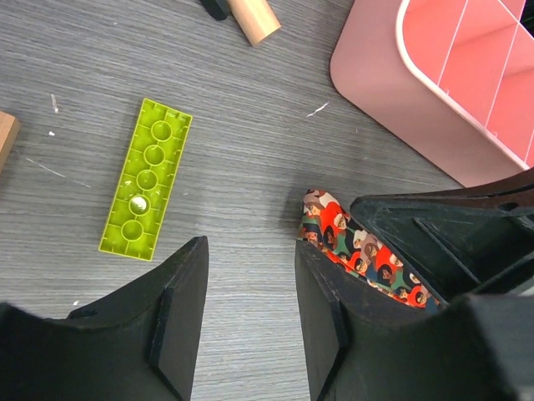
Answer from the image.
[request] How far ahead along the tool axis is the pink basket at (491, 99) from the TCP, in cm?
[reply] 16 cm
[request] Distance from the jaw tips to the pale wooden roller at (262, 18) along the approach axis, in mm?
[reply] 168 mm
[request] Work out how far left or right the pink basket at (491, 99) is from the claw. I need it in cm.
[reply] 19 cm to the right
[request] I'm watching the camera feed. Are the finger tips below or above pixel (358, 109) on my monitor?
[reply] below
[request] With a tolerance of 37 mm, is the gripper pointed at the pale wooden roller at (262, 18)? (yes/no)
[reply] yes
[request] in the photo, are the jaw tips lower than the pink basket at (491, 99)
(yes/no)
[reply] yes
